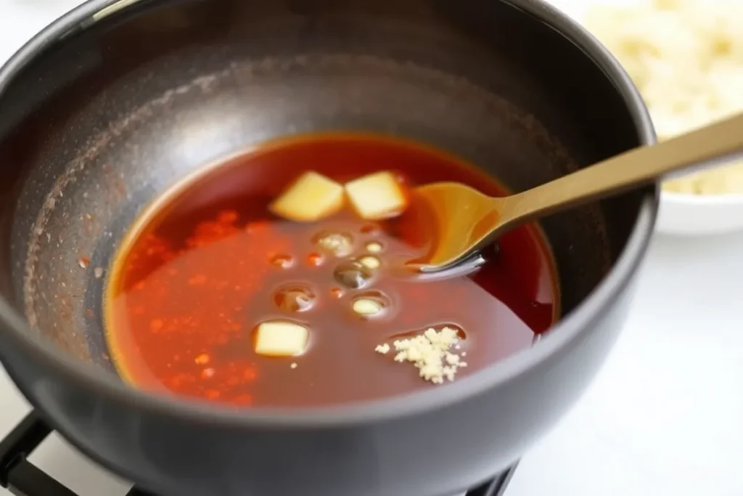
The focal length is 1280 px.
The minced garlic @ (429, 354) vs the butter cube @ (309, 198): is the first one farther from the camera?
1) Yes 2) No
2
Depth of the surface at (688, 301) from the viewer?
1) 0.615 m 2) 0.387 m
2
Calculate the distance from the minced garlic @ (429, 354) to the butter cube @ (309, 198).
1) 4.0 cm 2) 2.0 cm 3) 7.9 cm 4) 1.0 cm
3
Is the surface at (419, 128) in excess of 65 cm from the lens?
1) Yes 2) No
2
